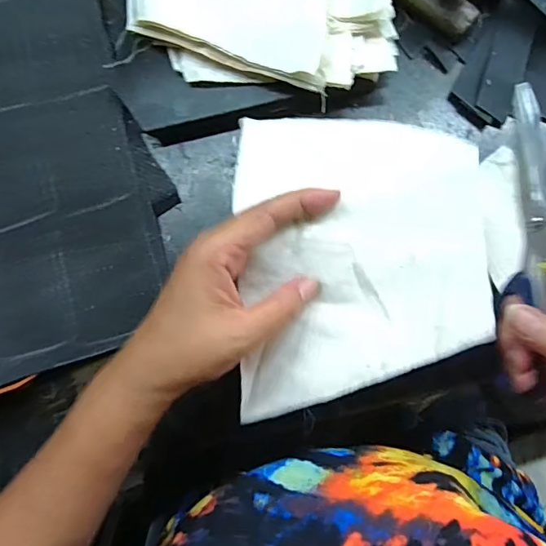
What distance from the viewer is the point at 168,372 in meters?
0.28

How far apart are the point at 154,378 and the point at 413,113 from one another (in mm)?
290

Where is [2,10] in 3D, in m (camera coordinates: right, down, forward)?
(-0.235, -0.234, 0.427)

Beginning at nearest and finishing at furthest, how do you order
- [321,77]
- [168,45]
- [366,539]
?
[366,539] → [321,77] → [168,45]

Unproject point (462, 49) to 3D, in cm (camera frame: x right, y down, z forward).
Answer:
(16.7, -19.9, 37.7)

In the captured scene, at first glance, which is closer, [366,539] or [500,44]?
[366,539]

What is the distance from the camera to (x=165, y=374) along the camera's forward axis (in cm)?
27.6

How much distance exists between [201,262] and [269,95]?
0.595ft

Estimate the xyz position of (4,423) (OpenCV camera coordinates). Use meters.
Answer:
(-0.197, 0.108, 0.404)

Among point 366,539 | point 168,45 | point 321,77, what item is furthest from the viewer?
point 168,45

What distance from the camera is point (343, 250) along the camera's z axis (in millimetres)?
293

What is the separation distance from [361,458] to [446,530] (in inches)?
4.16

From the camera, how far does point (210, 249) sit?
0.27m

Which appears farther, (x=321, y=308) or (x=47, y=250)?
(x=47, y=250)

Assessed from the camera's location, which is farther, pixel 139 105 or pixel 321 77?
pixel 139 105

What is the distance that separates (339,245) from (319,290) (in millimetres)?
31

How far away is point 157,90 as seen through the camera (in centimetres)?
39.4

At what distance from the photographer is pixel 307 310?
30.4 cm

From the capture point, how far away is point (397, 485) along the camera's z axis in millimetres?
294

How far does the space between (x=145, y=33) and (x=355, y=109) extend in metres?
0.18

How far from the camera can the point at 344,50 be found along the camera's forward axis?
1.150 feet

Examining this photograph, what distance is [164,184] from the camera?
40.6cm

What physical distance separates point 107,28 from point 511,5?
35.3 cm
